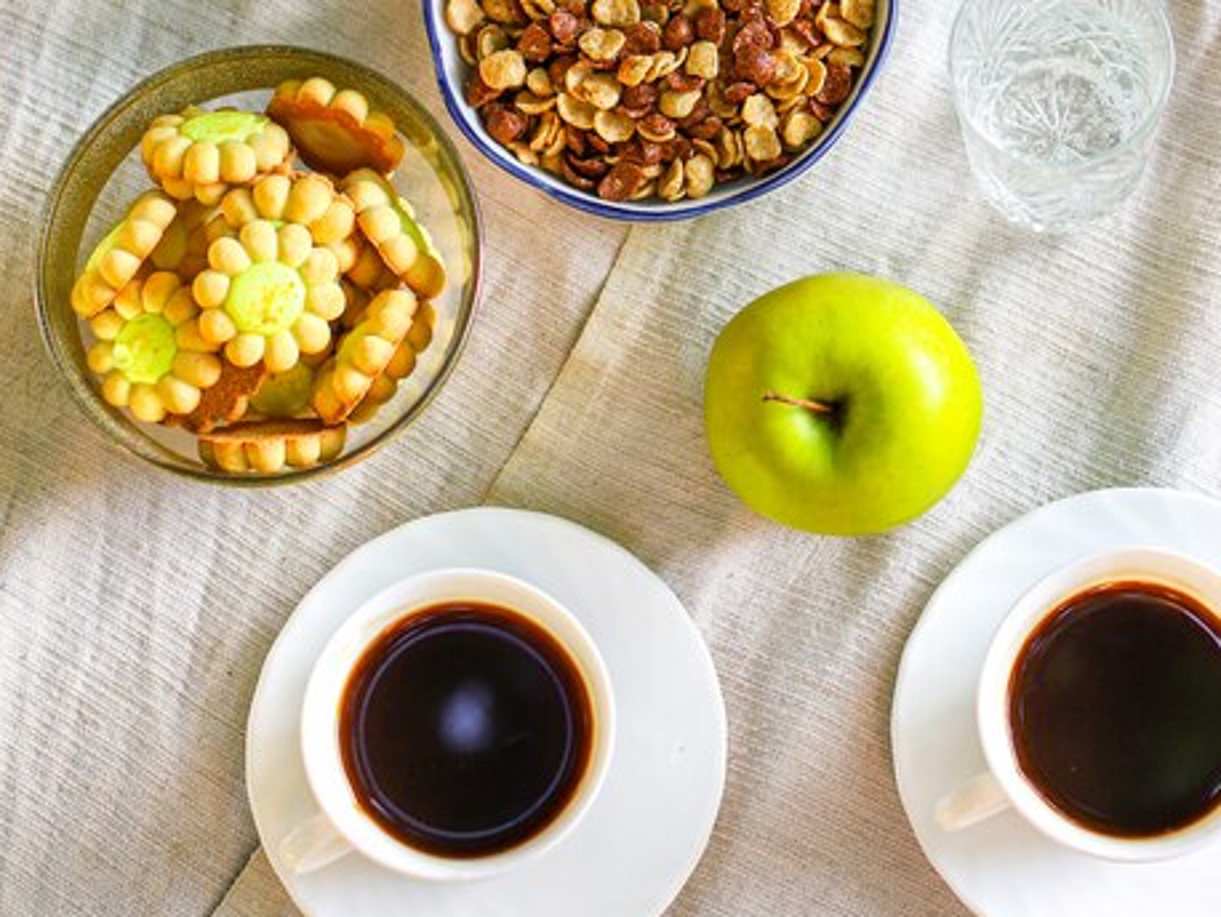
* **depth at the glass bowl at pixel (126, 179):** 82.8 cm
* **the green apple distance from viewpoint:** 79.5 cm
* **the white coffee cup at pixel (1003, 742) depth estimate:** 80.2 cm
* **depth reading for the white saucer at pixel (1182, 886):** 82.4 cm
* **point (523, 126) depth:** 82.8 cm
